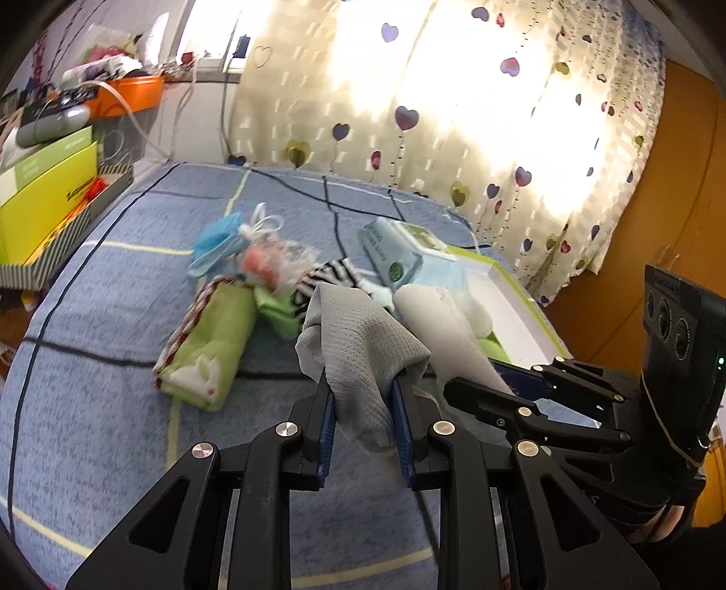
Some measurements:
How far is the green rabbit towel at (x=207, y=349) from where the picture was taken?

17.0 cm.

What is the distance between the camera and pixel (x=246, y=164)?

Close to 56.3 cm.

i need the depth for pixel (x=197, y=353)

It's about 16.6 cm away.

